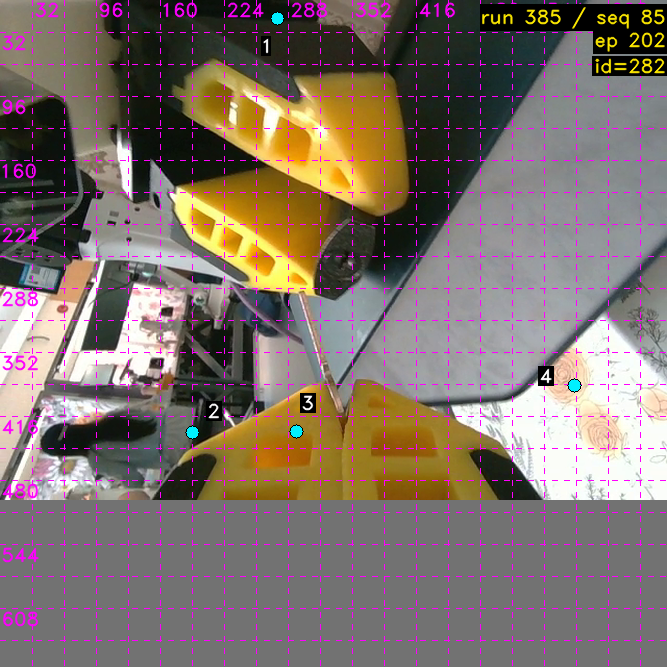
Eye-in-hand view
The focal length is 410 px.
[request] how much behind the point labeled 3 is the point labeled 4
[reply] 19.2 centimeters.
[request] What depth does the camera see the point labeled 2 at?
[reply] 251.9 centimeters.
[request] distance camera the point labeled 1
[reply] 13.3 centimeters.
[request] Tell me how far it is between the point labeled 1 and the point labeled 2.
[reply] 282.0 centimeters.
